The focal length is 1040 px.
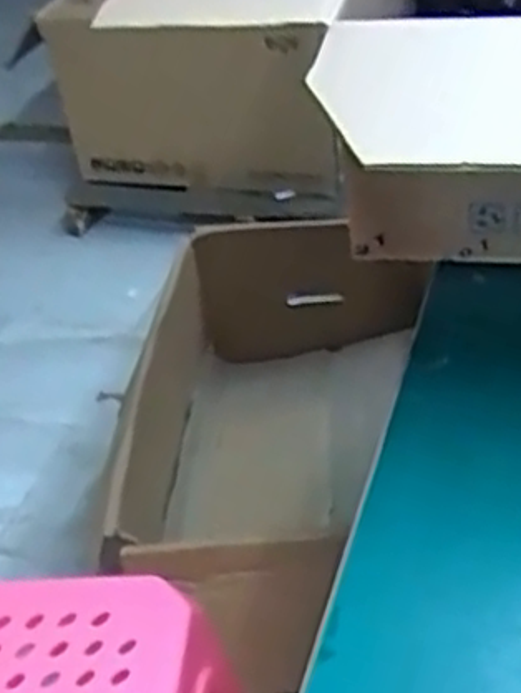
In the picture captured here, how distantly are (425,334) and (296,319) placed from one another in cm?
96.3

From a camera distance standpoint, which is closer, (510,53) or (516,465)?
(516,465)

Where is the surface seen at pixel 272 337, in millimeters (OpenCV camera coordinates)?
(22, -16, 1789)

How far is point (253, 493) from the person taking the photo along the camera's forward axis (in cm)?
158.5

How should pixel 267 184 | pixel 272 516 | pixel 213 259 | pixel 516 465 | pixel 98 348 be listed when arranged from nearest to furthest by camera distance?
pixel 516 465 → pixel 272 516 → pixel 213 259 → pixel 98 348 → pixel 267 184

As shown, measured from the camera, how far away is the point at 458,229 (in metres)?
0.874

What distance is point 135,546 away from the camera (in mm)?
1156

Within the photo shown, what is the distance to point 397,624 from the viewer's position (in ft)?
1.962

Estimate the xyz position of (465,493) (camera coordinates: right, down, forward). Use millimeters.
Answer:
(133, 95, 674)

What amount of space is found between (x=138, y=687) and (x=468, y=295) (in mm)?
438

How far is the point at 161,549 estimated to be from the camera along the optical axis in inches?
45.26

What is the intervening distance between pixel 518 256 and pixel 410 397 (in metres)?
0.188

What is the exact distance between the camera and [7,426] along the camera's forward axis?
6.583ft

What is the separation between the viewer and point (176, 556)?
114.9 centimetres

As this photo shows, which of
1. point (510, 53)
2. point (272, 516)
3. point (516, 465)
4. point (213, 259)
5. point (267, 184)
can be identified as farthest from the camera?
point (267, 184)

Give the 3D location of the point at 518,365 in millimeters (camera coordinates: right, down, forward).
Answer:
(192, 14, 765)

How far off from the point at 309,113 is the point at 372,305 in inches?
26.28

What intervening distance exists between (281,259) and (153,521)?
1.635 ft

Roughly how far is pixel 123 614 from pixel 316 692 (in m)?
0.439

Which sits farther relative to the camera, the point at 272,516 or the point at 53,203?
the point at 53,203

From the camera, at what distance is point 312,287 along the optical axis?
5.617 ft

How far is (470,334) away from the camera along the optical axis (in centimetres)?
80.3

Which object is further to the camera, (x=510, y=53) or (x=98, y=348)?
(x=98, y=348)
